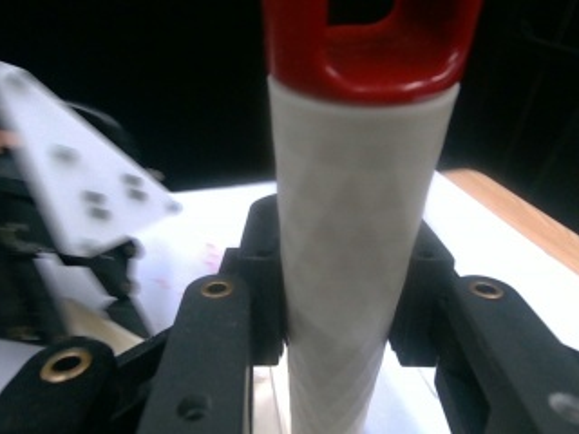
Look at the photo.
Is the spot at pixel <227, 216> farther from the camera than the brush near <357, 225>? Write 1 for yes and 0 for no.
1
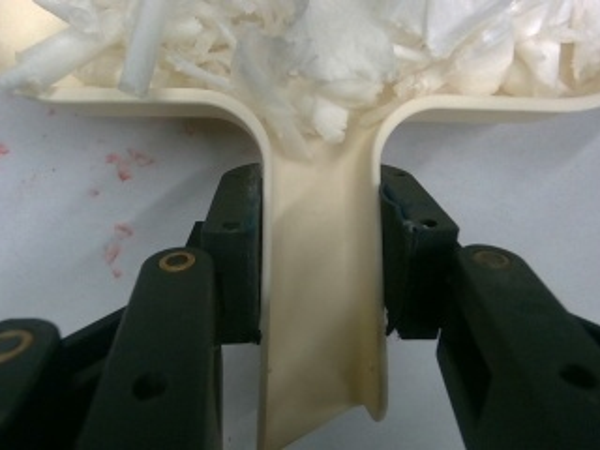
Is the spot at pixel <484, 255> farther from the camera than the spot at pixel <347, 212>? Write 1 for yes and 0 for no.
0
